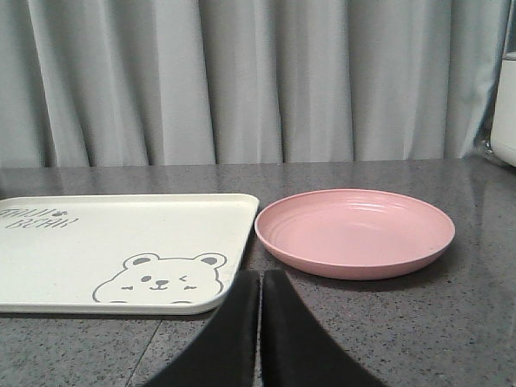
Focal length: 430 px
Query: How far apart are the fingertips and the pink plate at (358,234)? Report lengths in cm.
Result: 36.0 centimeters
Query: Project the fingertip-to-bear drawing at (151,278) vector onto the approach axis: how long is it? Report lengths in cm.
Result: 24.8 centimeters
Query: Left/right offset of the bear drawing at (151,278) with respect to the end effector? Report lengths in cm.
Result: left: 10.1 centimeters
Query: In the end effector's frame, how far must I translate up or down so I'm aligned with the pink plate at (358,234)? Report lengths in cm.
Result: down: 13.7 centimeters
